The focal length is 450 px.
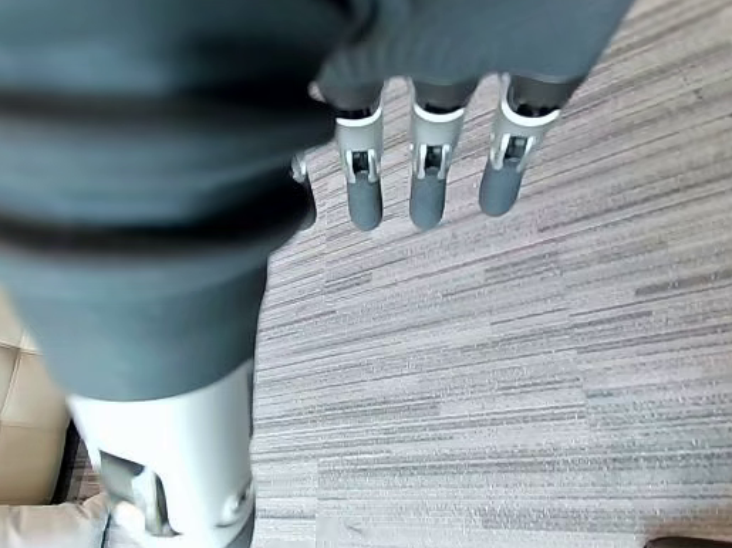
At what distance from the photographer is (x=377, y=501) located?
66.9cm

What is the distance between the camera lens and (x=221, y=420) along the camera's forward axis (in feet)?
0.213

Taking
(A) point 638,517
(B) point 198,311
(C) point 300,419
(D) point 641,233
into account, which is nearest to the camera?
(B) point 198,311

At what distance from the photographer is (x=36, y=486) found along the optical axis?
1044mm

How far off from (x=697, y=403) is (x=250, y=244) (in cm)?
63.5

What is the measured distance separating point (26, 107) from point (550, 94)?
0.103m

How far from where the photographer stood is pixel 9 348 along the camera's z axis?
3.556 feet

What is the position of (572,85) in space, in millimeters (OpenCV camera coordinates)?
(41, -37, 96)

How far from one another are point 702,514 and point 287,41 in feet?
2.118

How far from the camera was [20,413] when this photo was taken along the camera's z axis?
1061mm

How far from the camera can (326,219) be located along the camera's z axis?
94.0 centimetres

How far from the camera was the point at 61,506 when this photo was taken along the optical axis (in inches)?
37.34

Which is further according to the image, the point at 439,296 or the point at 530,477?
the point at 439,296

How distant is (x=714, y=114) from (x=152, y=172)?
77.5cm

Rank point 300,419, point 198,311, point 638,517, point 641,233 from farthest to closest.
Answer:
1. point 300,419
2. point 641,233
3. point 638,517
4. point 198,311

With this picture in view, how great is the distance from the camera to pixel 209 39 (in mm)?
41

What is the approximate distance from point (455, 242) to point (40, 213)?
0.738m

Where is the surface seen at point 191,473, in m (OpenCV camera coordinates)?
(-0.027, 0.031, 0.067)

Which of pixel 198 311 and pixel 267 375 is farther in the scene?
pixel 267 375

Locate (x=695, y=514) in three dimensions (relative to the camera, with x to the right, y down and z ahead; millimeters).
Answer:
(360, 264, 491)

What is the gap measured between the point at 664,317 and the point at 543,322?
136mm

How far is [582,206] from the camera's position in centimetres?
67.0
